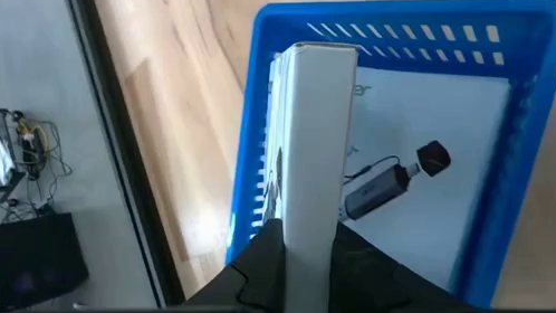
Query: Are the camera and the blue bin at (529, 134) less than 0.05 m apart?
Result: Nope
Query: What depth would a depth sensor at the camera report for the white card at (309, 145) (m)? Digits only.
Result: 0.080
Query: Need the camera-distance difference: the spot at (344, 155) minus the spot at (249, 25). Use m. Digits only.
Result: -0.155
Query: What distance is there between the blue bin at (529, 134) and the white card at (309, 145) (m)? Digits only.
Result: 0.074
